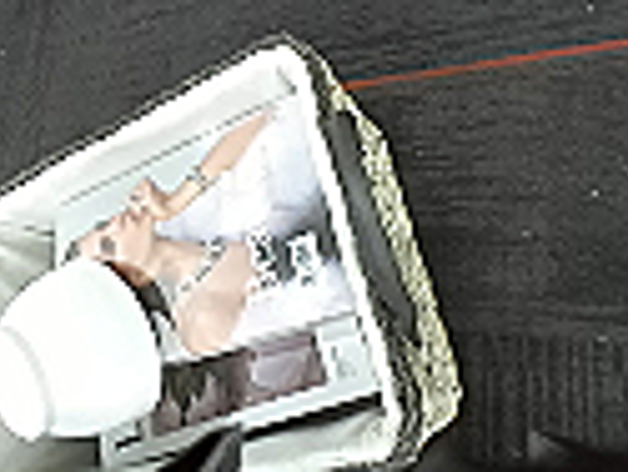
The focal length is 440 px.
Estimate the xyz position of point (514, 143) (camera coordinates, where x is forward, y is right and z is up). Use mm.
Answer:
(394, 180, 83)

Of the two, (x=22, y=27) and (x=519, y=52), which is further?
(x=22, y=27)

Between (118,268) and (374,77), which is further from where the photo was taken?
(374,77)

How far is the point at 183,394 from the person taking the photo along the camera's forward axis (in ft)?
1.222

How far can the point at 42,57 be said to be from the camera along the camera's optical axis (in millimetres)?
703

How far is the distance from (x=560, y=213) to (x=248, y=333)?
275mm

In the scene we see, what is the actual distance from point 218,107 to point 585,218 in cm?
31.0

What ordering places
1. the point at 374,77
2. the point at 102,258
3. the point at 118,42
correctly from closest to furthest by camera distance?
1. the point at 102,258
2. the point at 374,77
3. the point at 118,42

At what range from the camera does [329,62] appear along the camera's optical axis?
1.602 ft

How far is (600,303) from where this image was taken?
34.7cm

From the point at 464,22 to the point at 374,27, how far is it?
9.4 cm

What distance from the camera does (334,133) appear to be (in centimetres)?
27.2

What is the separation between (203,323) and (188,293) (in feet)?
0.089

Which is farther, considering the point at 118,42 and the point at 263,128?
the point at 118,42

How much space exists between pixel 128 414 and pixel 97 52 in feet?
1.787

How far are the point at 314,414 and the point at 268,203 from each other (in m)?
0.167

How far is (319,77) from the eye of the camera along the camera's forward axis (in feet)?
0.964

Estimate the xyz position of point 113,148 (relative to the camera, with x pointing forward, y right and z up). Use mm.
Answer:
(361, -166, 73)

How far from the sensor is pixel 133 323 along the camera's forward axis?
328 millimetres

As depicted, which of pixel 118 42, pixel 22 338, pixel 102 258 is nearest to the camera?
pixel 22 338

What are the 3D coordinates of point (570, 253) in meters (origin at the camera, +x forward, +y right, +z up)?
(0.361, 0.211, -0.015)

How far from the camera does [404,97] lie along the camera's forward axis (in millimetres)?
444

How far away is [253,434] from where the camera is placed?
343 mm
